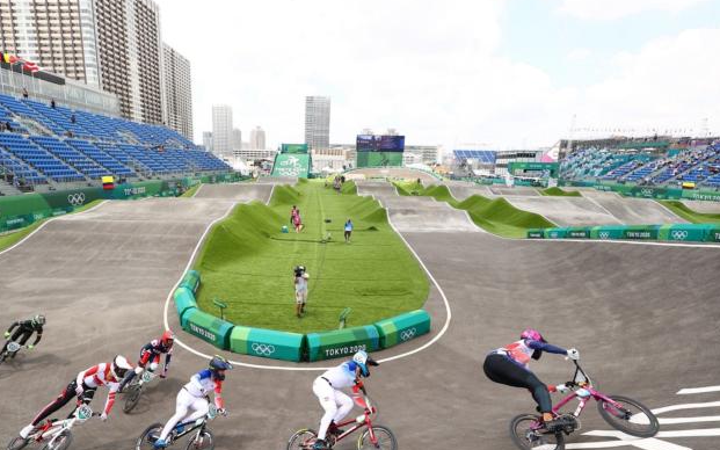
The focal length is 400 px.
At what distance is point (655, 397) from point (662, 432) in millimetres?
2621

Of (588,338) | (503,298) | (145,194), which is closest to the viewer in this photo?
(588,338)

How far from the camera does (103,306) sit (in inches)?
566

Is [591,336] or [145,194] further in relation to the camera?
[145,194]

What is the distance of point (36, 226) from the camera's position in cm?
2284

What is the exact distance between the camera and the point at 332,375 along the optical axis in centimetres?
763

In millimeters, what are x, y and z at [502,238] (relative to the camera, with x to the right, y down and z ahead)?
(9744, 1003, 29898)

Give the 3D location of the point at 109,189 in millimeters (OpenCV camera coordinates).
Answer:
(-26085, -3609, 37960)

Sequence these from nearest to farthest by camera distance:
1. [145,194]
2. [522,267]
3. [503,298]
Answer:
[503,298] → [522,267] → [145,194]

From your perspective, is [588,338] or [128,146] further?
[128,146]

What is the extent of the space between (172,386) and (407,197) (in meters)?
39.1

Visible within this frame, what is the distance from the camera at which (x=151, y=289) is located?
1661 cm

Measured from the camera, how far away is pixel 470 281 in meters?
20.3

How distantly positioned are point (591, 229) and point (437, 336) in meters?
15.9

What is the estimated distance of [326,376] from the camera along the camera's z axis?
761 centimetres

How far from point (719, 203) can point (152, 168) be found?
72.8 metres

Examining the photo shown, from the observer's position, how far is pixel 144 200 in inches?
1296

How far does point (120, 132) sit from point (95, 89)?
1567 cm

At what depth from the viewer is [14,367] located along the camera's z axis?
10047mm

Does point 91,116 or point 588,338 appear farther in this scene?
point 91,116

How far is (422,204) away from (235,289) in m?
27.8

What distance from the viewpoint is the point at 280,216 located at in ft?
126

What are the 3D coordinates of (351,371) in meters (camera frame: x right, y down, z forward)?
(-0.22, 2.79, 7.56)
